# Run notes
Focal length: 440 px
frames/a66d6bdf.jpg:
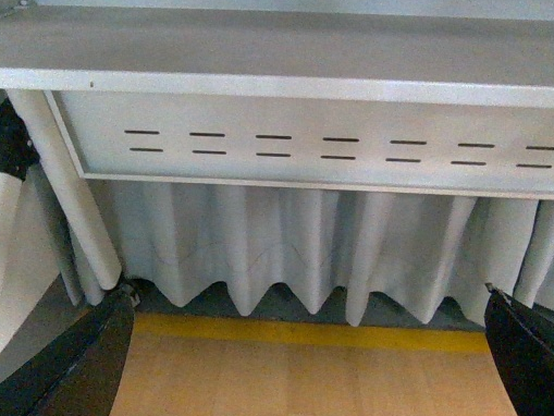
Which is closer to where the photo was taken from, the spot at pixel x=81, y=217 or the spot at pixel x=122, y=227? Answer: The spot at pixel x=81, y=217.
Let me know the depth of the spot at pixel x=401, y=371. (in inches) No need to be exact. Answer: About 30 inches.
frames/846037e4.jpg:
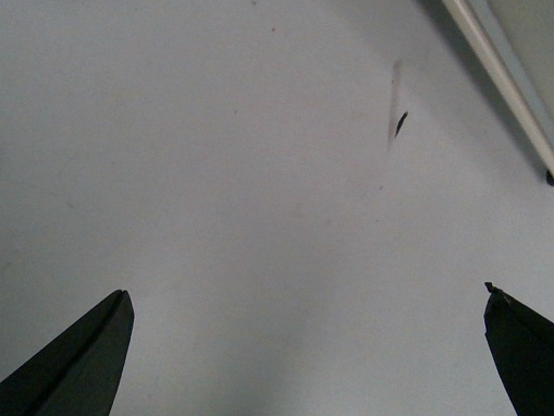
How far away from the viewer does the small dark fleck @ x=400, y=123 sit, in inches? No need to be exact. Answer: About 8 inches.
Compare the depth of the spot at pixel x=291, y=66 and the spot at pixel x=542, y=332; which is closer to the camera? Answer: The spot at pixel x=542, y=332.
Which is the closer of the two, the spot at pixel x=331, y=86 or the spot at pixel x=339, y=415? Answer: The spot at pixel x=331, y=86.
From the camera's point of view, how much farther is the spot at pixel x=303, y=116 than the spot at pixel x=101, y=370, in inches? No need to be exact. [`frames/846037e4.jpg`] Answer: About 4 inches.
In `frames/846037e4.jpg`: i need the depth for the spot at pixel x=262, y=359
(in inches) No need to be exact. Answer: About 7 inches.
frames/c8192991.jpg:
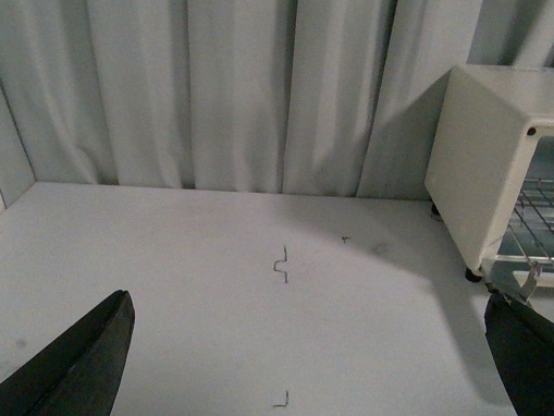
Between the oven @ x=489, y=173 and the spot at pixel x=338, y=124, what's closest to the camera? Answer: The oven @ x=489, y=173.
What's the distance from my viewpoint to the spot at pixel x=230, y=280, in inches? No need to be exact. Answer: About 20 inches.
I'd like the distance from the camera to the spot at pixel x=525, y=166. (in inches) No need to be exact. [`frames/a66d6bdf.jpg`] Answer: About 22 inches.
